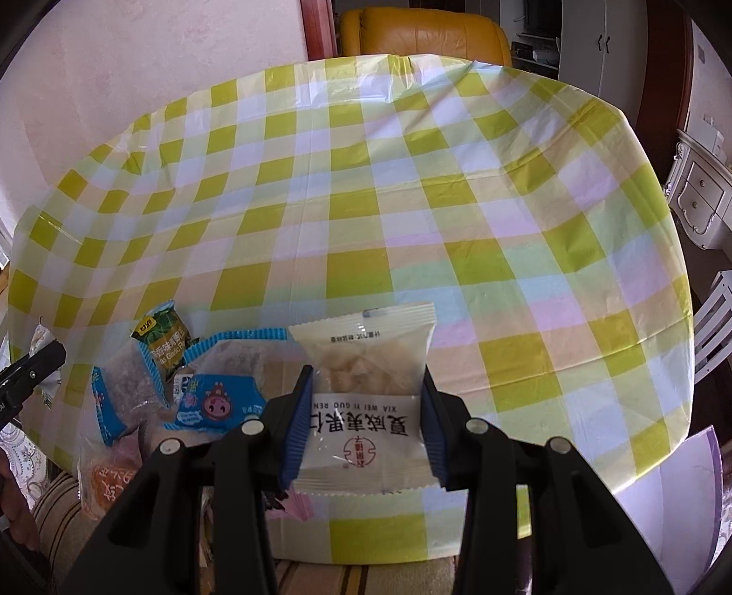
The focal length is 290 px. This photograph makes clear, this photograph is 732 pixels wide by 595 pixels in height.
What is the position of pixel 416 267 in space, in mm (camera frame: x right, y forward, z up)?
(45, 252, 27)

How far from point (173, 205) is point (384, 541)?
0.511 m

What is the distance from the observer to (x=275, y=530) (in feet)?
0.417

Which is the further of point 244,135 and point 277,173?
point 244,135

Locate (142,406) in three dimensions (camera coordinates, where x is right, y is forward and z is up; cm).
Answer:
(-17.0, 15.7, -8.1)

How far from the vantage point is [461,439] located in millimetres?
73

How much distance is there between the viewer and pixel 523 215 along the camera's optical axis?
276mm

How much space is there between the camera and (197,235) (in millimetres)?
324

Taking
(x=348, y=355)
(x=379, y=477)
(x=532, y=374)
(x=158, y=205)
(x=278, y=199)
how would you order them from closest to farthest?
(x=379, y=477) → (x=348, y=355) → (x=532, y=374) → (x=278, y=199) → (x=158, y=205)

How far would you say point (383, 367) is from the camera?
0.108 metres

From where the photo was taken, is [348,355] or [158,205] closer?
[348,355]

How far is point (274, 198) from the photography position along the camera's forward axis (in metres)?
0.352

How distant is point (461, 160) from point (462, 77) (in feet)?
0.679

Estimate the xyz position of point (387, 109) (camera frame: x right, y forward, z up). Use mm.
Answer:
(36, 410, 319)

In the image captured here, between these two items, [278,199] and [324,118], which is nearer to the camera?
[278,199]

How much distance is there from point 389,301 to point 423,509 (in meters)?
0.157

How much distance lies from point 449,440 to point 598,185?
306 mm

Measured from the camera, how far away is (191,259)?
0.294 metres

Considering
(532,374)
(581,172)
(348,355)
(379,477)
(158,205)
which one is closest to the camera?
(379,477)

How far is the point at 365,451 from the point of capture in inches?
3.47

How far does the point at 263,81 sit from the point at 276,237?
0.357 metres

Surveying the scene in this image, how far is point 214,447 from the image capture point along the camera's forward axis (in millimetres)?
69

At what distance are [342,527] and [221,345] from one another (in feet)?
0.448
